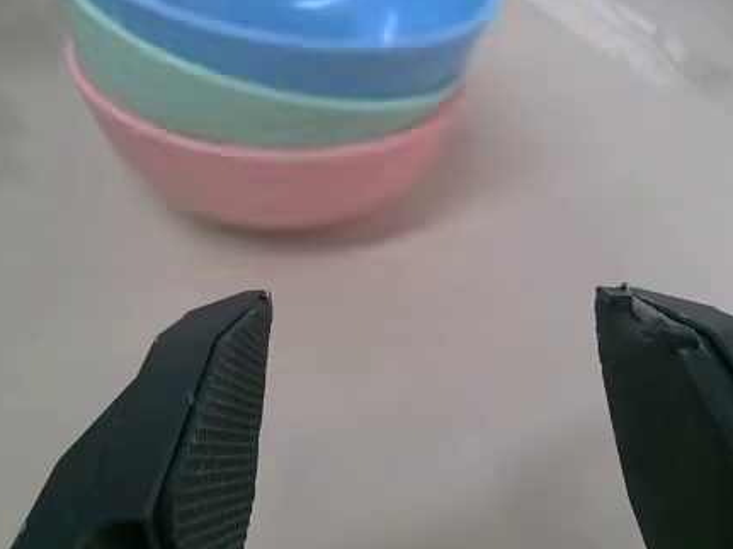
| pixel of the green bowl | (208,85) |
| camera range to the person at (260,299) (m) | Person not found |
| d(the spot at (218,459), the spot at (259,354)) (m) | 0.022 |
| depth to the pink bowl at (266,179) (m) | 0.191 |
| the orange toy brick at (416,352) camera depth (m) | No orange toy brick in this image |
